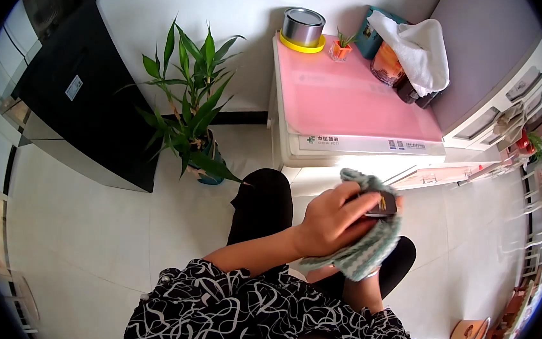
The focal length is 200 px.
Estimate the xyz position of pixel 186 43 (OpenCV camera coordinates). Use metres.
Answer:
(-0.192, -0.282, 0.346)

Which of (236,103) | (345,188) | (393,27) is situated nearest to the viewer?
(345,188)

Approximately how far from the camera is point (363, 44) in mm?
419

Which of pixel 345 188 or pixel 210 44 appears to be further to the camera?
pixel 210 44

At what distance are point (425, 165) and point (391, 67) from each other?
0.987 ft

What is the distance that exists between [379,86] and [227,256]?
0.49 meters

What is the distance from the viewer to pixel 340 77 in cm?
39.0

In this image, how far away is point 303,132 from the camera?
33.2cm

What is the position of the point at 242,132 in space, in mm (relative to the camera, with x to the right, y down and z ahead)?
(-176, -231, 1210)

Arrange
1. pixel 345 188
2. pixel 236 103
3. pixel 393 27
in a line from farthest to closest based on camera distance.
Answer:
1. pixel 236 103
2. pixel 393 27
3. pixel 345 188

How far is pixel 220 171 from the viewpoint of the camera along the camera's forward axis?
1.253 ft

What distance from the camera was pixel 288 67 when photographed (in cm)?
38.6

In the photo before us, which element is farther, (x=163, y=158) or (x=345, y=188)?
(x=163, y=158)

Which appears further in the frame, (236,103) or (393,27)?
(236,103)

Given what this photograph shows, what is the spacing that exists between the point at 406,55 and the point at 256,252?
473 mm

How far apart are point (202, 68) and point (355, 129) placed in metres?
0.37

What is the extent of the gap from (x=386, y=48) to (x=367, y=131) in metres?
0.23

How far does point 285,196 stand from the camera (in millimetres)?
437

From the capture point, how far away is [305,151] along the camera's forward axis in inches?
12.63

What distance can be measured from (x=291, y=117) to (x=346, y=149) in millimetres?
114

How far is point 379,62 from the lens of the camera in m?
0.38

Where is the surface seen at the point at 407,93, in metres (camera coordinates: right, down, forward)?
(0.340, -0.186, 0.376)

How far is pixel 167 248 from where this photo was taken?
703 mm
